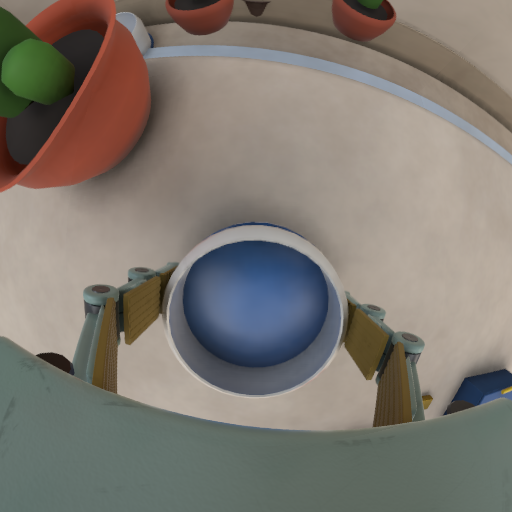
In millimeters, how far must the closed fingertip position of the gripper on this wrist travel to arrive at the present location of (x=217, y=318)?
38

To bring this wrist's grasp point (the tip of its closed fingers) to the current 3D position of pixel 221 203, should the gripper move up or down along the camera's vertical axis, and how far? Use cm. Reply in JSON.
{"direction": "up", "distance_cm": 9.1}

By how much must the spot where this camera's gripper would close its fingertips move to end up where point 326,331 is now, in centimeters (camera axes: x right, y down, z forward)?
(5.9, 2.7, -0.7)

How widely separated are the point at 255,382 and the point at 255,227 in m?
0.131

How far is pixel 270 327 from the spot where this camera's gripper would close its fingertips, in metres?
0.028

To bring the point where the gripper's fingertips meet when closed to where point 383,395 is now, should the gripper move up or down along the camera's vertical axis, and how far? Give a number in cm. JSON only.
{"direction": "down", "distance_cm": 3.1}

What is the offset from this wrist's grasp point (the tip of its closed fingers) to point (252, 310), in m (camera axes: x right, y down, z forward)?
(-0.003, 0.010, 0.002)

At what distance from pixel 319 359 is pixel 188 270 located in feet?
0.419

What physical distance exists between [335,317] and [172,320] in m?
0.127

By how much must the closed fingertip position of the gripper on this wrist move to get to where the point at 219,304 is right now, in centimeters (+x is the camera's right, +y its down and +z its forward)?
(-3.1, 0.5, 0.1)

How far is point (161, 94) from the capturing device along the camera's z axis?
0.226m

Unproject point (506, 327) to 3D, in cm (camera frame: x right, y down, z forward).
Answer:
(49.0, 14.0, 27.4)

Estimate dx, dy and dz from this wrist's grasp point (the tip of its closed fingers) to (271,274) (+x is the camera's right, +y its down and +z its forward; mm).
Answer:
(12, -21, -4)

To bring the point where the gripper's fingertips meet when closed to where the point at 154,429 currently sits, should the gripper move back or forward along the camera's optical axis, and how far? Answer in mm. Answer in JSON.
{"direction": "back", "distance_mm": 174}

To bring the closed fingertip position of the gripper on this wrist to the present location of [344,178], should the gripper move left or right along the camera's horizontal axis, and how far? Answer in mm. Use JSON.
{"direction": "right", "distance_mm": 96}

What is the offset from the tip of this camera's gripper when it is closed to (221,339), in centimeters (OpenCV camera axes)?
(-3.1, 3.8, 0.7)

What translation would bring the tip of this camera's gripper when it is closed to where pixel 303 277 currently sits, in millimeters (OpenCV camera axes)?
(38, -19, -4)

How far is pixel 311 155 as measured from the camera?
0.238 m

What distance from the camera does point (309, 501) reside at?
16 millimetres

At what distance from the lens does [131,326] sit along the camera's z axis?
0.396 feet
